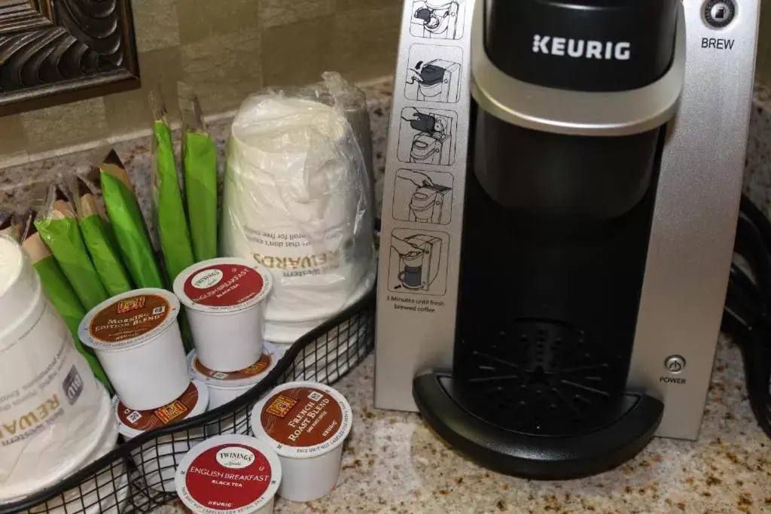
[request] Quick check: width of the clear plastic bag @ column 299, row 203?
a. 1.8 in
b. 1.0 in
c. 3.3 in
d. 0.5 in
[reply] c
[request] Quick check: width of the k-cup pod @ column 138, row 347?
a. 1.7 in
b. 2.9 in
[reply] a
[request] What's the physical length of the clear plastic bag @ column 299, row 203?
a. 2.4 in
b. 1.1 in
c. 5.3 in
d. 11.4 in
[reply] c
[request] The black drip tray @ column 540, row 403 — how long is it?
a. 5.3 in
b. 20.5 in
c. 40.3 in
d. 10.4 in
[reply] a
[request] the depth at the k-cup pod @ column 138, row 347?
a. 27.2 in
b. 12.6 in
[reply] a
